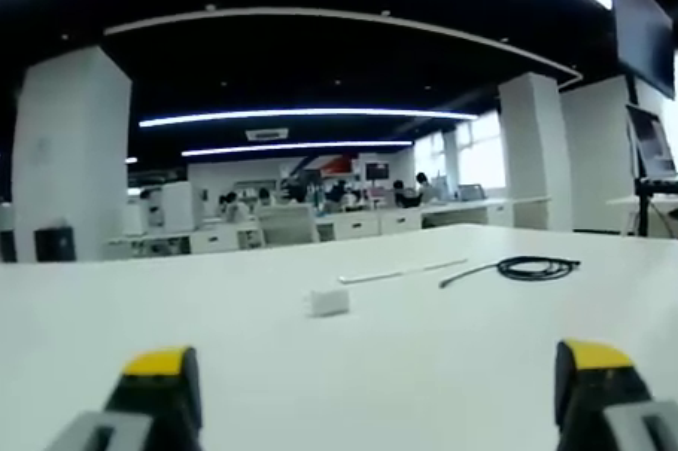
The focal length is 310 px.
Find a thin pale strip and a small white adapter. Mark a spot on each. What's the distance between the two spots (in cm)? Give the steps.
Thin pale strip: at (401, 273), depth ~ 63.3 cm
Small white adapter: at (327, 299), depth ~ 42.3 cm
Gap in the image plane ~ 12.3 cm
Depth gap = 63.3 - 42.3 = 21.0 cm
Total distance = sqrt(gap in the image plane**2 + depth gap**2) = sqrt(12.3**2 + 21.0**2) = 24.3 cm
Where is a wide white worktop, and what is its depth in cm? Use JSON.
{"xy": [383, 399], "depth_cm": 21.6}
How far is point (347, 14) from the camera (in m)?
2.599
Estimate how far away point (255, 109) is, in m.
4.703
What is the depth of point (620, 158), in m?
3.894
